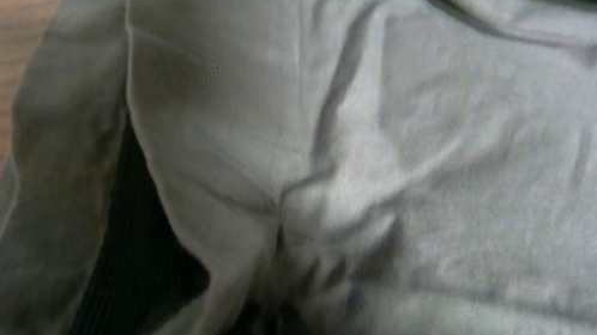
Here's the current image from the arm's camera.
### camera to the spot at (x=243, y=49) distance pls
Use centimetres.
Roughly 12.5 cm from the viewpoint.

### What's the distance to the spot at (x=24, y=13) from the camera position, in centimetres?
Estimated at 11.5 cm.

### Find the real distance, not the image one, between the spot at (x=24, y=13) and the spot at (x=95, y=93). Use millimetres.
About 37 mm, straight-line.

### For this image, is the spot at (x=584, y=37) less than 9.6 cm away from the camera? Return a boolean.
False

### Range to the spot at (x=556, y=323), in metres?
Looks like 0.113 m.

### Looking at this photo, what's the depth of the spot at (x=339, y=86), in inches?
I'd estimate 5.0 in.

